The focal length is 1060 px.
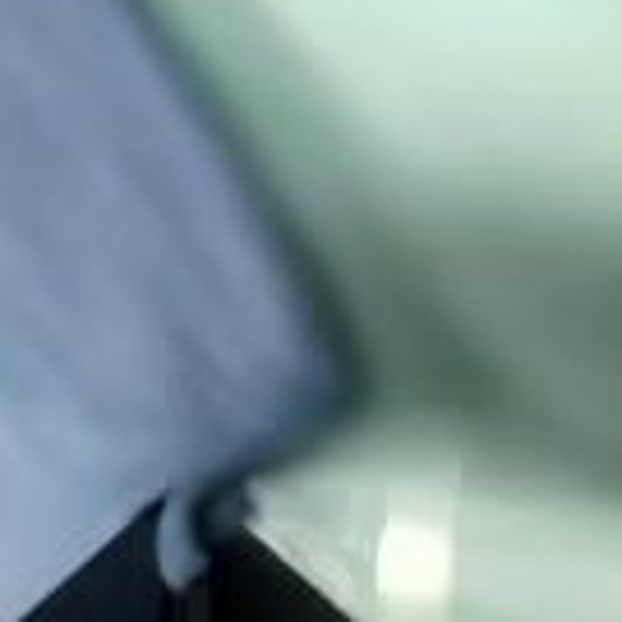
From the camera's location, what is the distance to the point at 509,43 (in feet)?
0.373

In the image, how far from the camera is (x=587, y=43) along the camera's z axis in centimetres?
11.1

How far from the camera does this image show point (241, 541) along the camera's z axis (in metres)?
0.171

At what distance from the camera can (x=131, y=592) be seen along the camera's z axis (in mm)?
147

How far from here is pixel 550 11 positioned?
11.0 cm

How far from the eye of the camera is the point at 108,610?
0.455 feet
